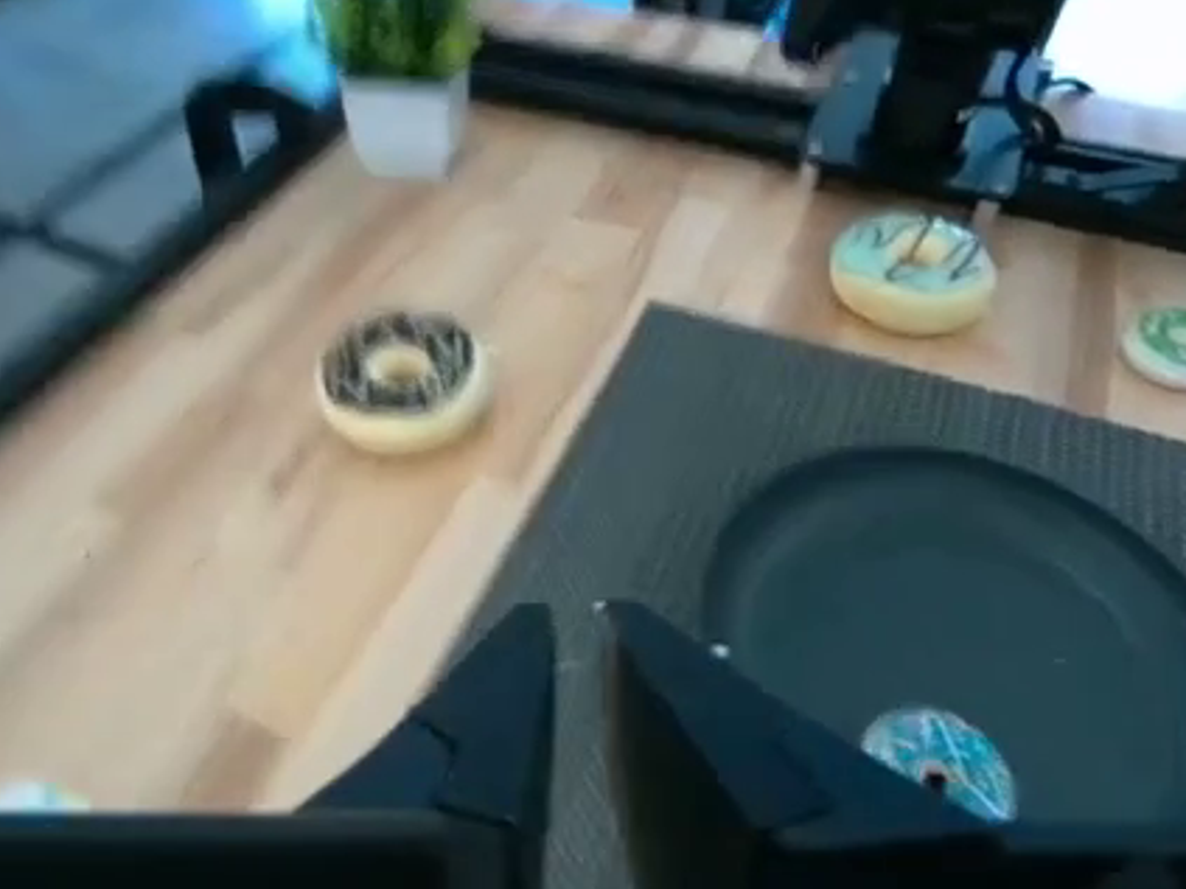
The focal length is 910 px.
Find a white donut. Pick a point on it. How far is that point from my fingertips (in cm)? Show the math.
Where the fingertips would meet: at (584, 648), depth: about 11.0 cm
White donut: at (915, 273), depth: about 47.4 cm
Ahead = object depth - fingertip depth = 47.4 - 11.0 = 36.4 cm
Right of the fingertips: about 20.8 cm
Down from the fingertips: about -13.2 cm
Total distance = sqrt(ahead^2 + right^2 + down^2) = sqrt(36.4^2 + 20.8^2 + (-13.2)^2) = 44.0 cm
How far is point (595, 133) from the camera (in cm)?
62.9
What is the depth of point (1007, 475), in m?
0.380
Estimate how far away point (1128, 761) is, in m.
0.316
